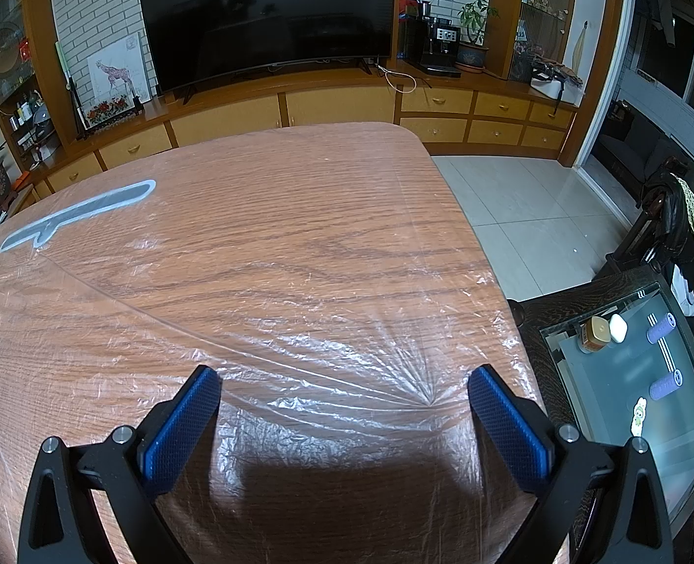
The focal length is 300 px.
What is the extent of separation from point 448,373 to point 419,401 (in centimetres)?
1.7

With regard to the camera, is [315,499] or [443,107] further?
[443,107]

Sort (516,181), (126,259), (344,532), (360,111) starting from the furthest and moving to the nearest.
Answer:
(516,181)
(360,111)
(126,259)
(344,532)

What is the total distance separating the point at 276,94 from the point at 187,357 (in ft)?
4.728

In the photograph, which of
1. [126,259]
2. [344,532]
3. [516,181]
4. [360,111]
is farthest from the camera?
[516,181]

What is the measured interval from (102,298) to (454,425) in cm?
19.4

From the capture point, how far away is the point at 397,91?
4.244ft

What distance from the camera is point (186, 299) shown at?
0.445 feet

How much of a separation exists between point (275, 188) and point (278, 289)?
0.262 ft

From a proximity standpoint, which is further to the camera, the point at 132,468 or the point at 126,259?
the point at 126,259

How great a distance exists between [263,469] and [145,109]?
74.85 inches

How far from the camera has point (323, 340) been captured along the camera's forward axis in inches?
4.88

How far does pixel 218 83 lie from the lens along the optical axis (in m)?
1.244

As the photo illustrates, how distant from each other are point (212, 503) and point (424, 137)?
1789 mm

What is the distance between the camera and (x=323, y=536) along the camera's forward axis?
77 millimetres

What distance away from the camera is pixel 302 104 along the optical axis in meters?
1.271

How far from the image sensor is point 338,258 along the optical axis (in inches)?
5.91

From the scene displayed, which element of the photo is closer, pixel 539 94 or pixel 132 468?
pixel 132 468

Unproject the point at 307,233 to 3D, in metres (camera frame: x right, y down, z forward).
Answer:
(-0.021, -0.026, 0.161)

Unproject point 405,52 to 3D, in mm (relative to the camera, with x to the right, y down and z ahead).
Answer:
(335, -1325, 1352)

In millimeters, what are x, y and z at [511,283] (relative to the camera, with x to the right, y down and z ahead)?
(669, 4, 1106)

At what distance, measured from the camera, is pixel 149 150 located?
1.210 meters

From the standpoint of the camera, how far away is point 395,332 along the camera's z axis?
12.6cm
